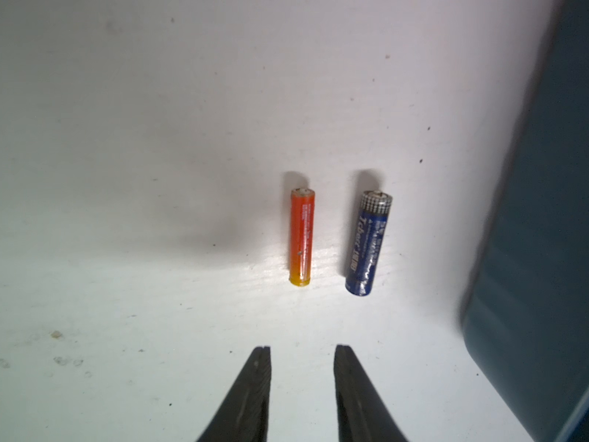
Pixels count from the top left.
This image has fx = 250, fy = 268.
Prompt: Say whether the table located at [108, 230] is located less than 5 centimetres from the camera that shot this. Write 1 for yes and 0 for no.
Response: 0

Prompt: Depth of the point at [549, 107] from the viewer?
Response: 9.6 centimetres.

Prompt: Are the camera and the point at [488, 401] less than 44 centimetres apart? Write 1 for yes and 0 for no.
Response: 1

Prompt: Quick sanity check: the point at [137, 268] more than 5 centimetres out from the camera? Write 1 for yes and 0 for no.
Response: 1

